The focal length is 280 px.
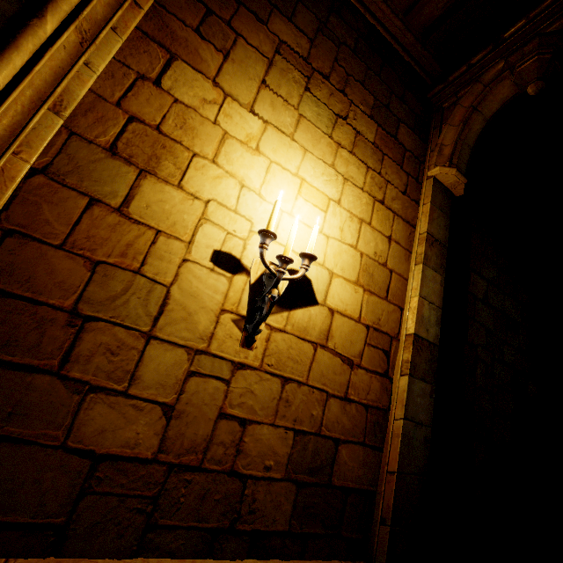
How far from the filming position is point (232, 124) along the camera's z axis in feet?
6.81

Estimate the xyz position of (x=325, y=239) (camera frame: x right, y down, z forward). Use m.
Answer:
(0.36, -0.34, 2.31)

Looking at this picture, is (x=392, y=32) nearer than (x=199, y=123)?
No

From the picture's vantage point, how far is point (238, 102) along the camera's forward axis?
83.9 inches

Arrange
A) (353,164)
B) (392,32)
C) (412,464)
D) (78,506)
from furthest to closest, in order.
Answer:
(392,32) → (353,164) → (412,464) → (78,506)

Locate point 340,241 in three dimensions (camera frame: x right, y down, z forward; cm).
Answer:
(51, -34, 240)

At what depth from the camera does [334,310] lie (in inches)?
88.0

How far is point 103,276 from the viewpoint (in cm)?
152

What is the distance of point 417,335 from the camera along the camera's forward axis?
2.52m

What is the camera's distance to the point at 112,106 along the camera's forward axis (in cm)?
168

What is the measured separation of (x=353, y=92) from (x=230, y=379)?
2.92 m

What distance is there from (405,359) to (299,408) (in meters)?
1.09

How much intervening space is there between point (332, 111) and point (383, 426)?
9.20ft

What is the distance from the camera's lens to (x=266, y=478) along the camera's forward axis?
69.5 inches

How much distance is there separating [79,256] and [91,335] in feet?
1.38

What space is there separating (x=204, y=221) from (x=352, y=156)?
5.41 feet

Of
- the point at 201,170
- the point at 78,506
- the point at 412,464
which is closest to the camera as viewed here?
the point at 78,506

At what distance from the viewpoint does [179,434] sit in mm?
1568

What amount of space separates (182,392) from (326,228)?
161cm

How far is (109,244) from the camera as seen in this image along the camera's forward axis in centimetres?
156

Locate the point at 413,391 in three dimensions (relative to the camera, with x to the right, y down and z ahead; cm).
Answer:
(111, 93, 237)

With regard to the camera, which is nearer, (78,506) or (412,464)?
(78,506)

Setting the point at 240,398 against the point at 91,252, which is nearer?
the point at 91,252
